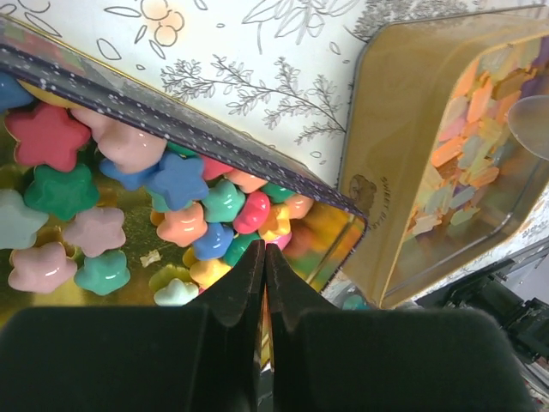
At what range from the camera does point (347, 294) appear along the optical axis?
32.6cm

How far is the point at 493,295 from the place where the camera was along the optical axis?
1.753 feet

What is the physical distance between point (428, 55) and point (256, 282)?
0.128m

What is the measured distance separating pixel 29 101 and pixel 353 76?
0.495 ft

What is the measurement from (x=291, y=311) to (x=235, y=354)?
2.8 cm

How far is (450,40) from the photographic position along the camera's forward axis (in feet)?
0.488

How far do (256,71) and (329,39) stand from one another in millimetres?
42

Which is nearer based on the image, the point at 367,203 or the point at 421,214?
the point at 367,203

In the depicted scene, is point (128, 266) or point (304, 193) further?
point (128, 266)

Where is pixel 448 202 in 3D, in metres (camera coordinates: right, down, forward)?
(0.159, -0.005, 0.295)

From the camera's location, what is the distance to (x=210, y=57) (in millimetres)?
140

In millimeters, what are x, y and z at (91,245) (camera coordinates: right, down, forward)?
(-72, 15, 136)

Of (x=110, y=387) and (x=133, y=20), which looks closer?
(x=110, y=387)

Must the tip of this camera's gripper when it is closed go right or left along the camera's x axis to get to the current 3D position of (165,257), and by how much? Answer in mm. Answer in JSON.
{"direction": "left", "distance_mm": 54}

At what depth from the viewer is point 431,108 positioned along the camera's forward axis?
0.495 feet

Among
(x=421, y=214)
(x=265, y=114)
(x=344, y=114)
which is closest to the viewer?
(x=265, y=114)

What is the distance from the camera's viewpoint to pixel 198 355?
3.1cm

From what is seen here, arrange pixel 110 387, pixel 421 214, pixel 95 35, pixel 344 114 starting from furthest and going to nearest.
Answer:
pixel 421 214 → pixel 344 114 → pixel 95 35 → pixel 110 387

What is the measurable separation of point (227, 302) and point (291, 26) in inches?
4.97

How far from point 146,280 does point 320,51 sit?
5.89 inches

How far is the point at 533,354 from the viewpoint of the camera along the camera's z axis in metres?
0.476

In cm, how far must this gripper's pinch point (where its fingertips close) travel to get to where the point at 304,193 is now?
3.2

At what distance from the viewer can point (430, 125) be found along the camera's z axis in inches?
6.06

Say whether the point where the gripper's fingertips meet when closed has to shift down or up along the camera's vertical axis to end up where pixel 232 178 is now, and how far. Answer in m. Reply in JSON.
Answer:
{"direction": "up", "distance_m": 0.033}

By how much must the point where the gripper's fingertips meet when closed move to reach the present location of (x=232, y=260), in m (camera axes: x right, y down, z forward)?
(-0.018, 0.010, 0.037)

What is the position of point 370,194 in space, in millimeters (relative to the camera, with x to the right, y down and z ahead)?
(62, -9, 205)

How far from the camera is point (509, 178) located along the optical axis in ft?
0.994
